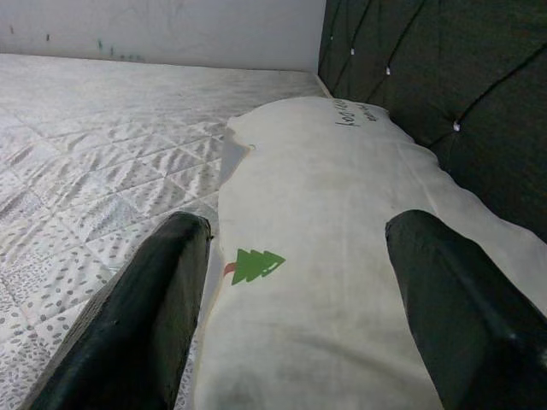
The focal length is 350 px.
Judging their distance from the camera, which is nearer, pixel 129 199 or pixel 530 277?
pixel 530 277

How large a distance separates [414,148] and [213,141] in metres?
0.462

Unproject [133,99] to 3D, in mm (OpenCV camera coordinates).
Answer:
(-387, -279, 953)

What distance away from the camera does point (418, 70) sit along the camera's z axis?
57.5cm

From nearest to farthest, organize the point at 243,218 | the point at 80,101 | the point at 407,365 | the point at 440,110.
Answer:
the point at 407,365, the point at 243,218, the point at 440,110, the point at 80,101

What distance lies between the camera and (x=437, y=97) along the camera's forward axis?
52.1 cm

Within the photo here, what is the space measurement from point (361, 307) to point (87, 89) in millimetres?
1031

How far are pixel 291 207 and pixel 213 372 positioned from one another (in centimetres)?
15.5

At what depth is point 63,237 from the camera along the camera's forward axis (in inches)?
18.90

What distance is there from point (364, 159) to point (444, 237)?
313 millimetres

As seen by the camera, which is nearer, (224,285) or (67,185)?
(224,285)

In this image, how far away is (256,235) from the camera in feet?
1.058

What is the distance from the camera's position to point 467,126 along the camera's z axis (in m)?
0.454

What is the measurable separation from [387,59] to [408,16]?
3.68 inches

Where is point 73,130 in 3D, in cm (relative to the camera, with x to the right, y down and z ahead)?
(-44.6, -15.6, 76.6)

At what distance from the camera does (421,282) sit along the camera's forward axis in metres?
0.085

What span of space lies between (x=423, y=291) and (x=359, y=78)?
2.765 ft

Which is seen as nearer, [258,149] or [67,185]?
[258,149]

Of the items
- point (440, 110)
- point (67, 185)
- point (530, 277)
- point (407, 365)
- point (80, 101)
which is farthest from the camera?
point (80, 101)

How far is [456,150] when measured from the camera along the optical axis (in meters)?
0.473

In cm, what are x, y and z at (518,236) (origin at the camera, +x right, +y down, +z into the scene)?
(21.9, 3.2, 31.2)

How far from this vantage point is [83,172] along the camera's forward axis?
2.041ft

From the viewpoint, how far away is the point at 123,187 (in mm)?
594
